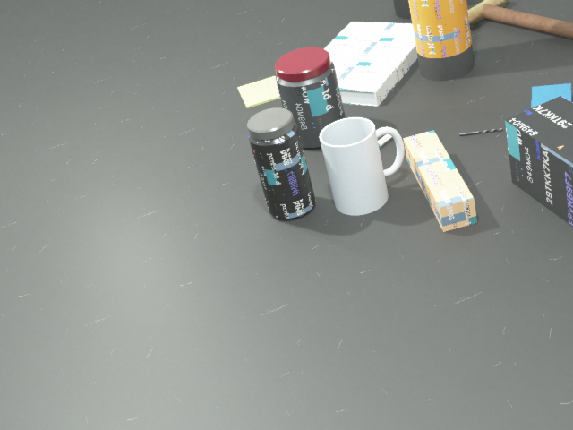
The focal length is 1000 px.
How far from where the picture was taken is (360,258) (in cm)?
125.2

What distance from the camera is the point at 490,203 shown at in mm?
1286

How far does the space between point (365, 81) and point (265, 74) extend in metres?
0.230

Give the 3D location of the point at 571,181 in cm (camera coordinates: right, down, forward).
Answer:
(33.4, -3.9, 116.7)

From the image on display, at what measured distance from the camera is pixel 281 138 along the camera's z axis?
1288 millimetres

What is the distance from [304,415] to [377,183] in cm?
37.8

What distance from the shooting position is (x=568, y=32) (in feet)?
5.225

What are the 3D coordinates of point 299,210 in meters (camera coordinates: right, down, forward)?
(0.017, -0.005, 1.345)

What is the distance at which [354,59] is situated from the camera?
166.0 cm

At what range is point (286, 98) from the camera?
1.460 m

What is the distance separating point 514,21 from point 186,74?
58.4 centimetres

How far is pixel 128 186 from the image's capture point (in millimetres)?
1528

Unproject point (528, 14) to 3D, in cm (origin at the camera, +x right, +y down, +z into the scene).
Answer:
(40.2, -33.2, 165.6)

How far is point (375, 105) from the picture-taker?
1.567 meters

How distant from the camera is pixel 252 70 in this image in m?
1.772

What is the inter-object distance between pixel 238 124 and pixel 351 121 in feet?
1.078

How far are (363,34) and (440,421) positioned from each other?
0.898 metres
